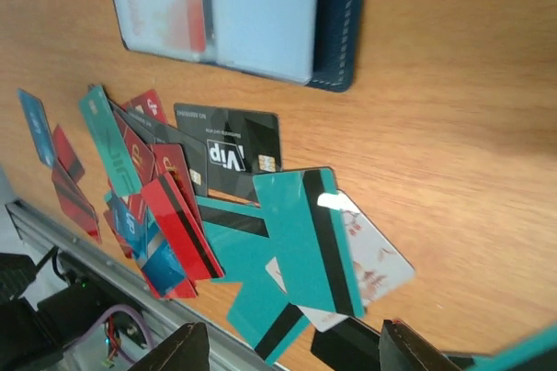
In the camera picture, the jaws need to travel toward the black card at 242,139 by going up.
The black card at 242,139 is at a depth of 200 mm.
The lateral shift required before the jaws line up with the black card at 242,139 is 29 mm to the left.
